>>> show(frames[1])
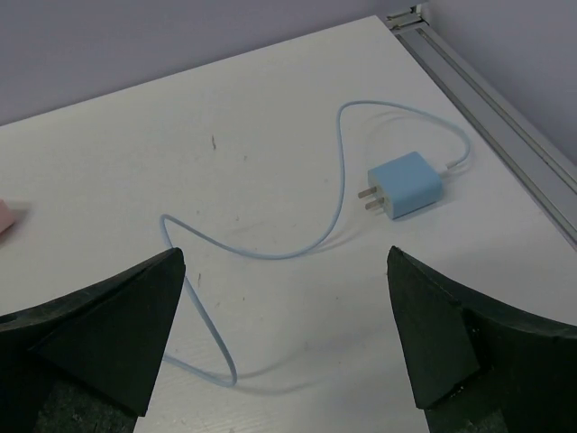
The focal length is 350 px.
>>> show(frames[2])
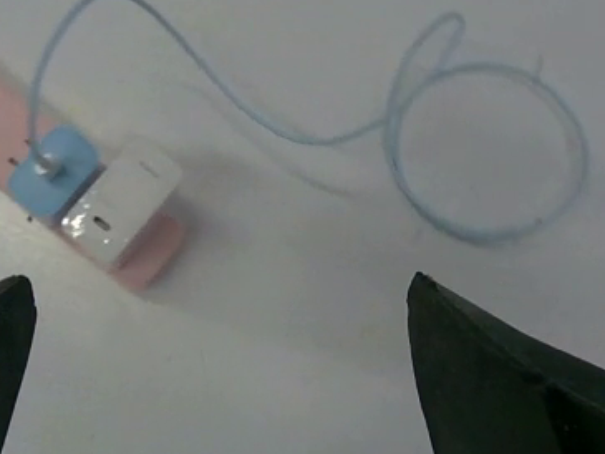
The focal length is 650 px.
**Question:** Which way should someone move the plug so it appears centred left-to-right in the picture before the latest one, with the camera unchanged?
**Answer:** left

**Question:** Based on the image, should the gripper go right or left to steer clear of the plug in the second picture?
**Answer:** right

